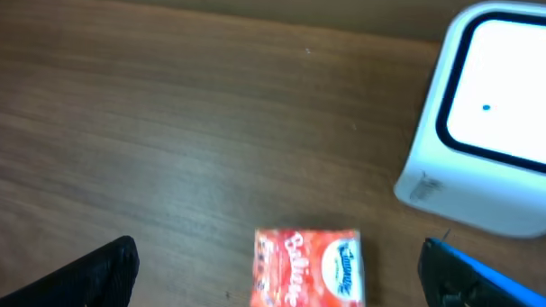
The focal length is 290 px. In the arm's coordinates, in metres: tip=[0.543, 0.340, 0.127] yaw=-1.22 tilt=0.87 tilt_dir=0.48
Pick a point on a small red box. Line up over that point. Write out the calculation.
Small red box: pixel (308, 270)
Where the gripper would land: (302, 265)
Offset right in the image ≈ 0.004 m
Offset up in the image ≈ -0.003 m
Image right, in the arm's axes = (cos(yaw), sin(yaw)) = (cos(-1.22), sin(-1.22)) = (0.344, -0.939)
Image up, in the arm's axes = (-sin(yaw), cos(yaw)) = (0.939, 0.344)
Move = offset right × image right + offset up × image up = 0.004 × (0.344, -0.939) + (-0.003) × (0.939, 0.344) = (-0.001, -0.005) m
Target = tip + move = (0.543, 0.340) + (-0.001, -0.005) = (0.542, 0.335) m
Distance to move = √((-0.001)² + (-0.005)²) = 0.005 m
Lined up to begin with (within 0.02 m)? 0.005 < 0.02, so yes
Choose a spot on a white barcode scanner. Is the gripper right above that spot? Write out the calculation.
White barcode scanner: pixel (497, 118)
Where the gripper would land: (302, 265)
Offset right in the image ≈ 0.117 m
Offset up in the image ≈ 0.075 m
Image right, in the arm's axes = (cos(yaw), sin(yaw)) = (cos(-1.22), sin(-1.22)) = (0.344, -0.939)
Image up, in the arm's axes = (-sin(yaw), cos(yaw)) = (0.939, 0.344)
Move = offset right × image right + offset up × image up = 0.117 × (0.344, -0.939) + 0.075 × (0.939, 0.344) = (0.111, -0.084) m
Target = tip + move = (0.543, 0.340) + (0.111, -0.084) = (0.654, 0.256) m
Distance to move = √(0.111² + (-0.084)²) = 0.139 m
Lined up (within 0.02 m)? 0.139 ≥ 0.02, so no
